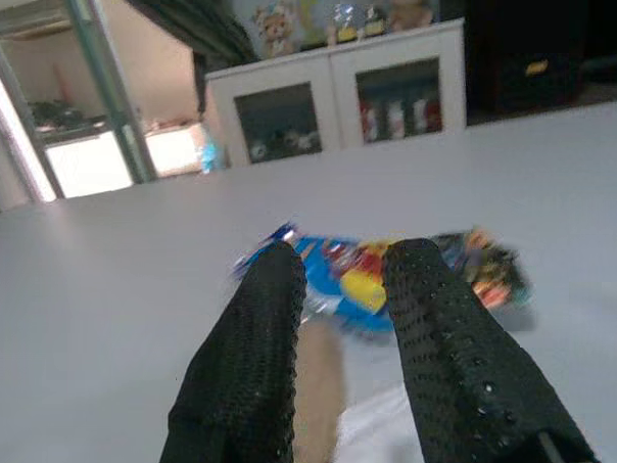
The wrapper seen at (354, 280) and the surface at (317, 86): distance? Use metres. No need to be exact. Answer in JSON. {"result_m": 0.91}
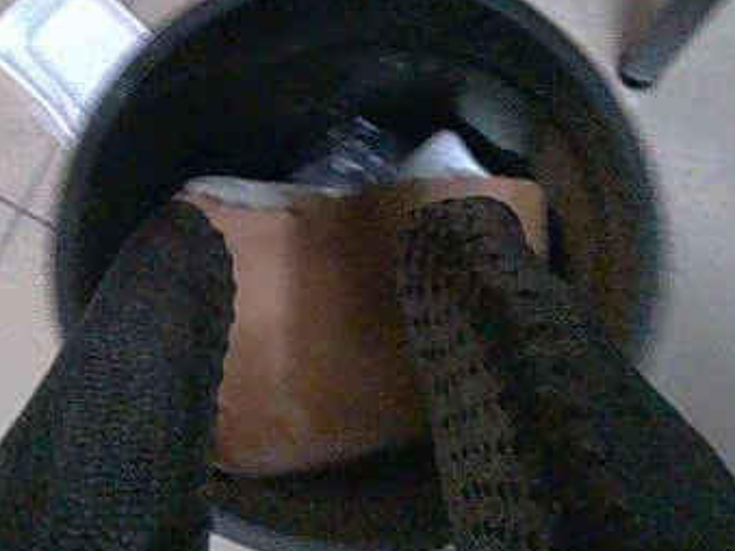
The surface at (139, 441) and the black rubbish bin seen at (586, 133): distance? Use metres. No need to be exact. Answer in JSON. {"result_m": 0.37}
